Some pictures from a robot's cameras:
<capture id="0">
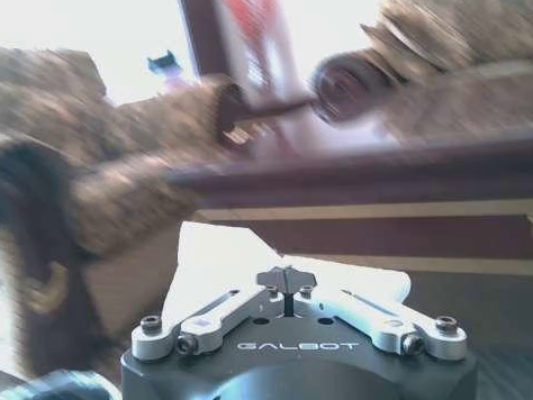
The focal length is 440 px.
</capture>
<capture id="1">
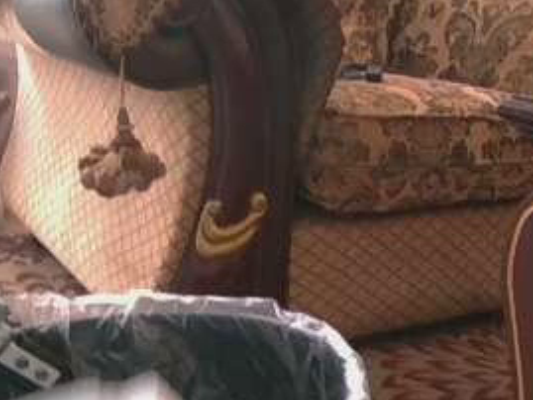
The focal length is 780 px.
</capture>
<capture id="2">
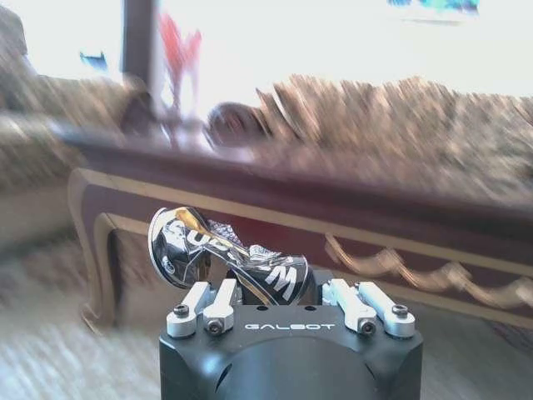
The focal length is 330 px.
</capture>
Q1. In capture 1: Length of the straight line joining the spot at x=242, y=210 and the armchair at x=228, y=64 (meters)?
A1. 0.20 m

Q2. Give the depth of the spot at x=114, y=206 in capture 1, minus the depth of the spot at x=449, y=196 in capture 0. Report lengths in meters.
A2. 0.63 m

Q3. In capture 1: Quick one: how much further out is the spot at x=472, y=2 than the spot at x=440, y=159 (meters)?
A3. 0.49 m

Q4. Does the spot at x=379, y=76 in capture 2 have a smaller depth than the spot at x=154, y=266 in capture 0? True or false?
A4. False

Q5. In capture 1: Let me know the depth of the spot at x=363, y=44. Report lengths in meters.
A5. 1.72 m

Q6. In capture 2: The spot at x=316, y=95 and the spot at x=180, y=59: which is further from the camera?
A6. The spot at x=180, y=59

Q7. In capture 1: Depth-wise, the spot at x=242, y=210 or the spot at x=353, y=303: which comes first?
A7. The spot at x=242, y=210

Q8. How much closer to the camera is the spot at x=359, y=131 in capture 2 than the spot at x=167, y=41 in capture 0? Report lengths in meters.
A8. 0.85 m

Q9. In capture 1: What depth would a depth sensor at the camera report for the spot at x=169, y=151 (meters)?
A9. 1.11 m

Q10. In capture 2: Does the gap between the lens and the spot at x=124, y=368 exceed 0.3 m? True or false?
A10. True

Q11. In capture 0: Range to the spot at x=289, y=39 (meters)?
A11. 2.87 m

